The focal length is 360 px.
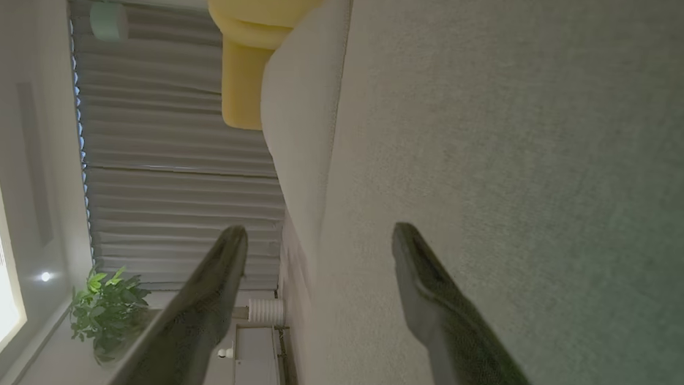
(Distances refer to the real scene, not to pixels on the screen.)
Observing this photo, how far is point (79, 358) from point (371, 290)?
12.426ft

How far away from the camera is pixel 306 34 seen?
810 millimetres

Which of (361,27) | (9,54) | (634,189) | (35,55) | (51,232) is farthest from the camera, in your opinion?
(51,232)

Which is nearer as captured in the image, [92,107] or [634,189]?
[634,189]

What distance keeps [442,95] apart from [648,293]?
0.412ft

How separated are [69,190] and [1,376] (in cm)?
172.7

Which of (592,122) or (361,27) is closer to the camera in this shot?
(592,122)

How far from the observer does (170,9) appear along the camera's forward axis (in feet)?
10.44

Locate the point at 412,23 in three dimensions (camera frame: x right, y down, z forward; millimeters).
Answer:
(43, -105, 232)

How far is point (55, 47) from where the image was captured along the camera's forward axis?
3016 mm

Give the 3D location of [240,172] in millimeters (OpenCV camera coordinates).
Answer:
(-1084, -213, 3776)

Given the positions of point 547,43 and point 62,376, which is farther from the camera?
point 62,376

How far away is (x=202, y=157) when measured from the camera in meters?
3.64

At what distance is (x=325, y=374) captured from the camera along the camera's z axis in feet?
1.20

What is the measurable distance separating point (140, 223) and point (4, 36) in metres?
1.97

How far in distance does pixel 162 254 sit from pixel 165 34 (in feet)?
7.41

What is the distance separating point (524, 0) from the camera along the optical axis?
5.73 inches

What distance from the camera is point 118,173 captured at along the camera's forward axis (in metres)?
3.50

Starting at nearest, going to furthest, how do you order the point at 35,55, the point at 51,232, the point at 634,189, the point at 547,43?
the point at 634,189 < the point at 547,43 < the point at 35,55 < the point at 51,232

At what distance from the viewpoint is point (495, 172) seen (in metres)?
0.16

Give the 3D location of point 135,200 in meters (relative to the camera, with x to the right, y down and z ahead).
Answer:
(-2.160, 0.086, 3.610)

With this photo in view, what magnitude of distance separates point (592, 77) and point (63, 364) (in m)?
3.98

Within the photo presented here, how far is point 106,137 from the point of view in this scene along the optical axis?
337.3 cm
